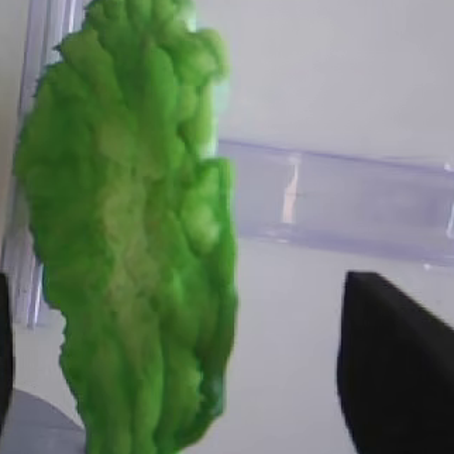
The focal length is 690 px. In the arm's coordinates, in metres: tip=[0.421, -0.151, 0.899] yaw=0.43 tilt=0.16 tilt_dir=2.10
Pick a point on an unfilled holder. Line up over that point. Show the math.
Unfilled holder: pixel (371, 206)
Spot straight below the gripper: (175, 308)
Offset right in the image: about 0.067 m
Offset up in the image: about -0.011 m (as if seen from straight overhead; perspective puts the point's pixel above the landing spot)
Image right, in the arm's axes = (cos(yaw), sin(yaw)) = (cos(0.43), sin(0.43)) = (0.909, 0.417)
Image up, in the arm's axes = (-sin(yaw), cos(yaw)) = (-0.417, 0.909)
Move = offset right * image right + offset up * image up = 0.067 * (0.909, 0.417) + (-0.011) * (-0.417, 0.909) = (0.065, 0.018) m
Goal = tip + move = (0.421, -0.151) + (0.065, 0.018) = (0.486, -0.133) m
Length of the move = sqrt(0.065^2 + 0.018^2) = 0.067 m
Lined up to begin with (within 0.02 m)? 0.067 >= 0.02, so no
